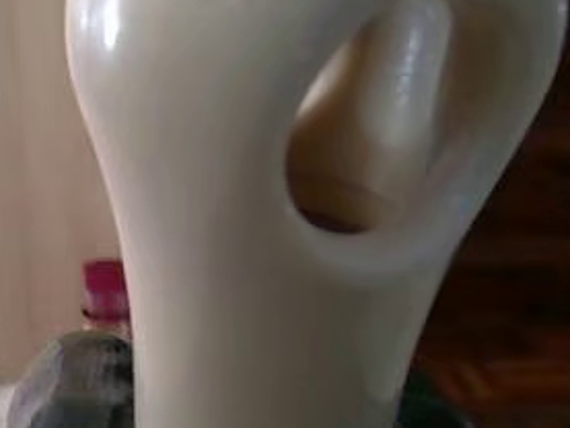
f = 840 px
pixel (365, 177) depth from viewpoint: 0.064 m
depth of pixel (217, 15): 0.060 m
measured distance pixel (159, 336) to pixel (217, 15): 0.023 m
